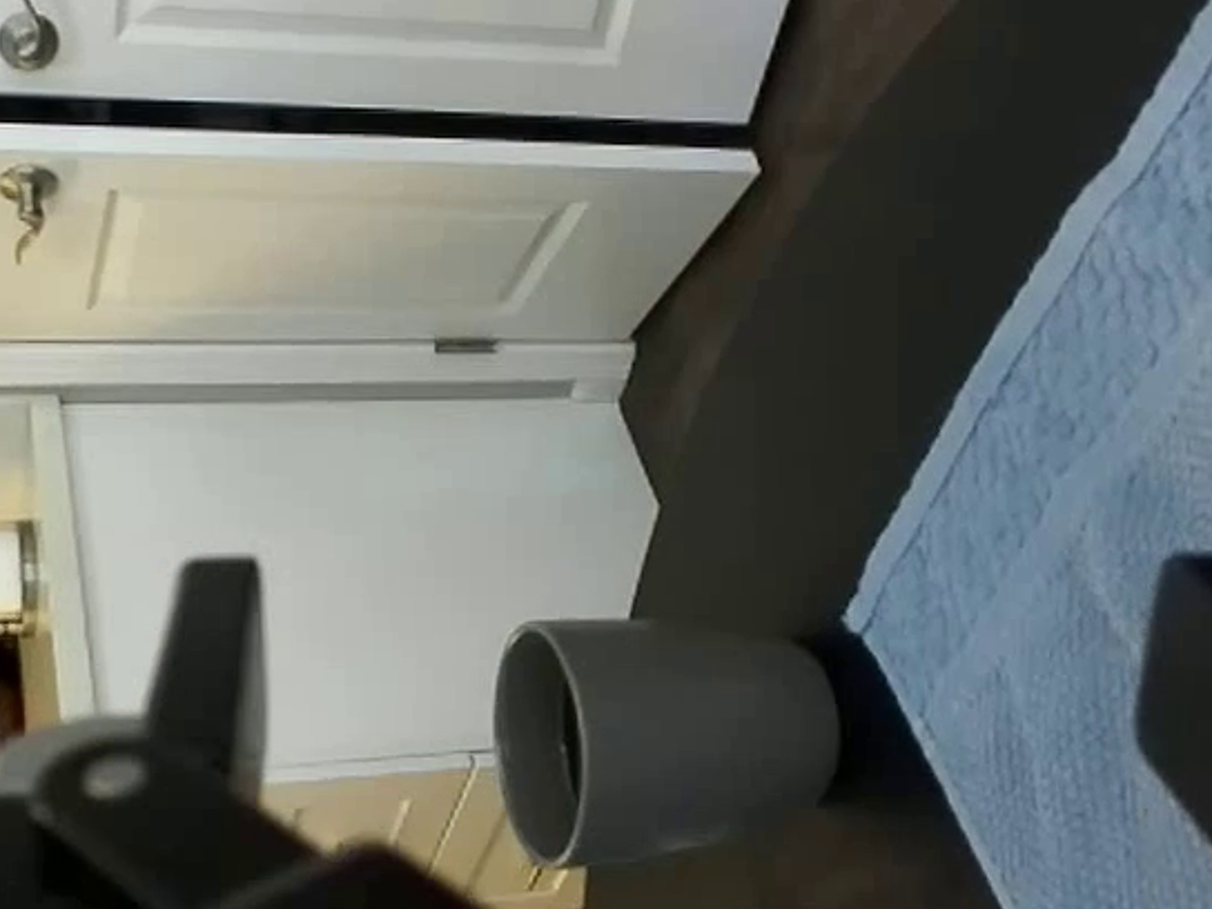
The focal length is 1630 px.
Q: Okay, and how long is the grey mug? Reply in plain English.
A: Judging from the image, the grey mug is about 13.0cm long.
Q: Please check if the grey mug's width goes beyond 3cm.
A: yes
